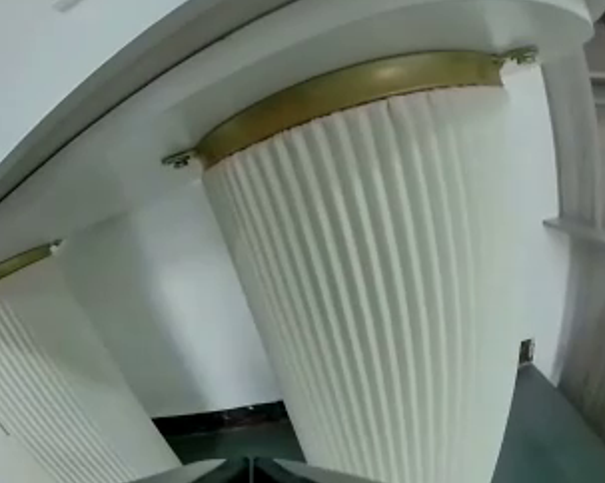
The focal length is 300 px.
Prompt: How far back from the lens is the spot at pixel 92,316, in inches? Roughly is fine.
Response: 28 in

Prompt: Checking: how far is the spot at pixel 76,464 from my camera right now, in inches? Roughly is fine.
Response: 14 in

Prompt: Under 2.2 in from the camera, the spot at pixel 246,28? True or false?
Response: false

